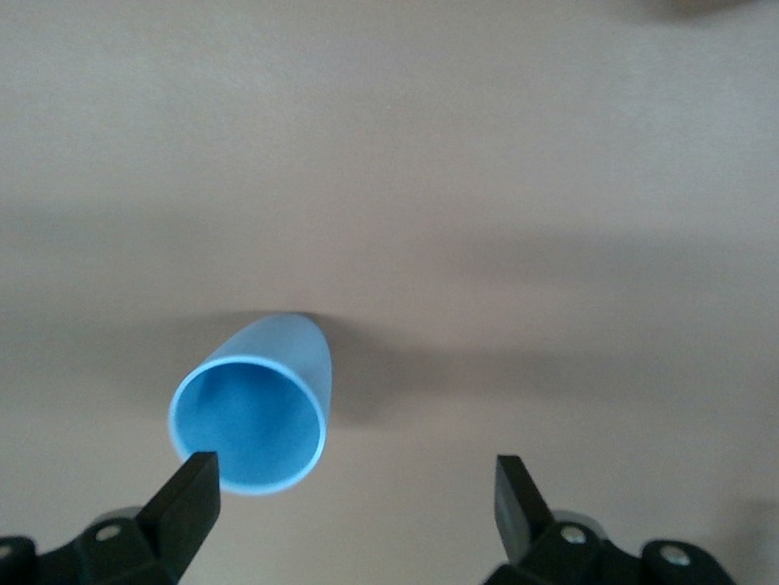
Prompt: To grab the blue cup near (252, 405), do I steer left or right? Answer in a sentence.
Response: With the gripper as reference, the blue cup near (252, 405) sits to the left.

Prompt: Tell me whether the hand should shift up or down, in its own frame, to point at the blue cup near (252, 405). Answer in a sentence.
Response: In the gripper frame, pointing straight at the blue cup near (252, 405) requires the gripper to move down.

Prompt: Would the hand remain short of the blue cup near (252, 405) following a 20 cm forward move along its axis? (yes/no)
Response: no

